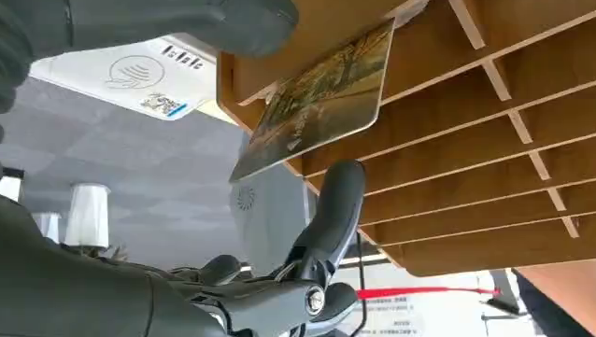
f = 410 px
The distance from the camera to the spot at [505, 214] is 0.208 m.
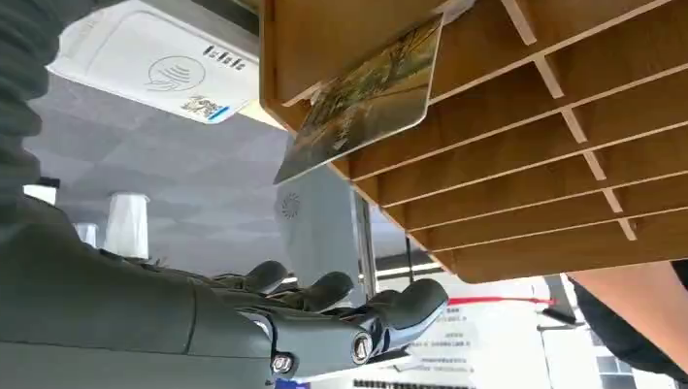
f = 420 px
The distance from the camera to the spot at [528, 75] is 0.157 m.
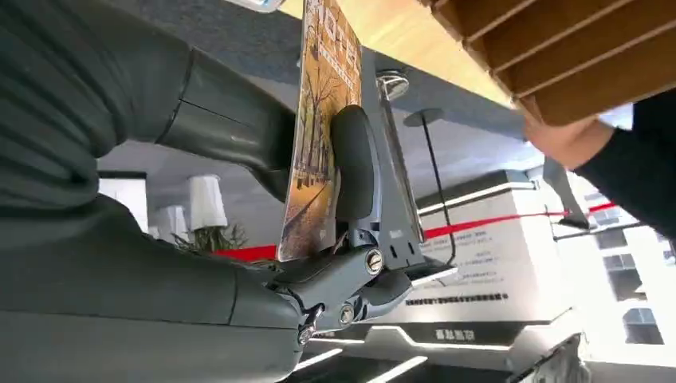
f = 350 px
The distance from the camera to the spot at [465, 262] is 4.747 m.
